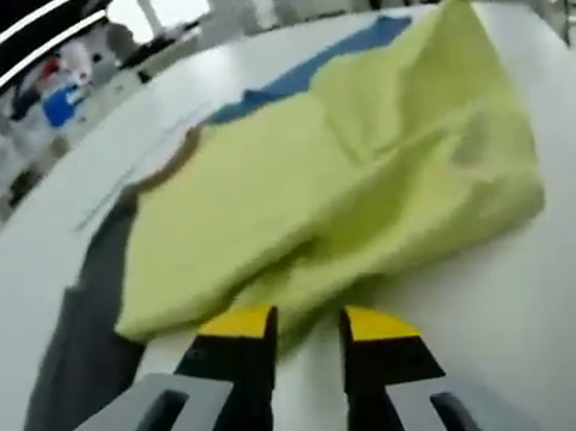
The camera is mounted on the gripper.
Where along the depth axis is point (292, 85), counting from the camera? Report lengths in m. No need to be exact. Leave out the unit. 0.37
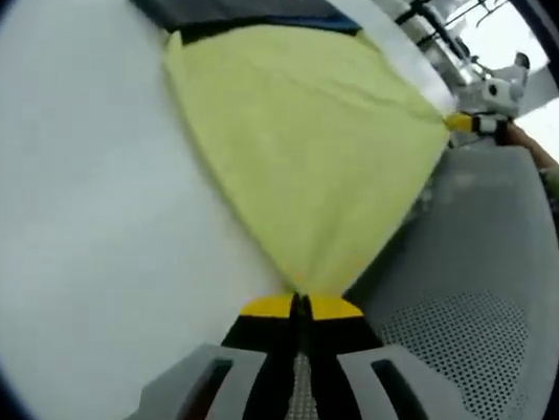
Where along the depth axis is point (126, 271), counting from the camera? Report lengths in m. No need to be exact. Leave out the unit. 0.10
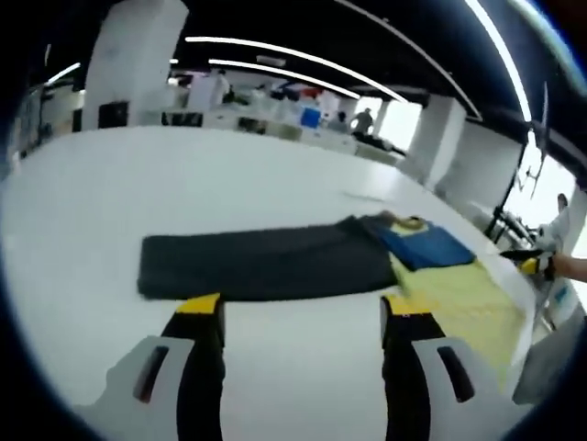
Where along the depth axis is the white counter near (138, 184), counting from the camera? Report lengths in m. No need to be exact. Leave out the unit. 0.27
